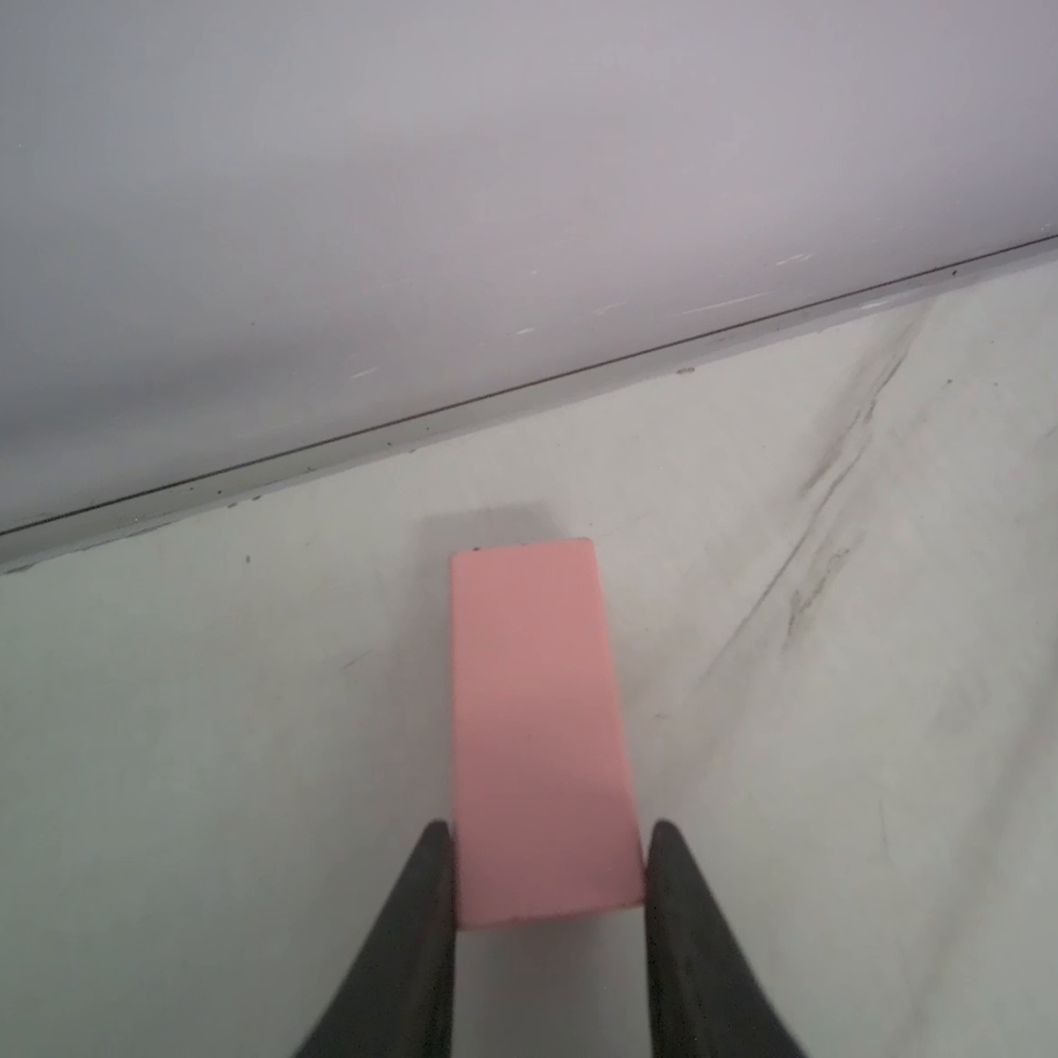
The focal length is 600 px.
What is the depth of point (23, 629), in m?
0.136
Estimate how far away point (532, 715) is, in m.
0.101
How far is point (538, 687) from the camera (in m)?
0.103
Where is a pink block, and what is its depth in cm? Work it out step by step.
Position in the image: (543, 791)
Endpoints: (453, 741), (620, 722)
Span in the image = √((620 − 453)² + (741 − 722)²) = 168 px
Real span ≈ 2.8 cm
Depth = focal length × real span ÷ span in the image = 600 × 2.8 ÷ 168 = 10.0 cm
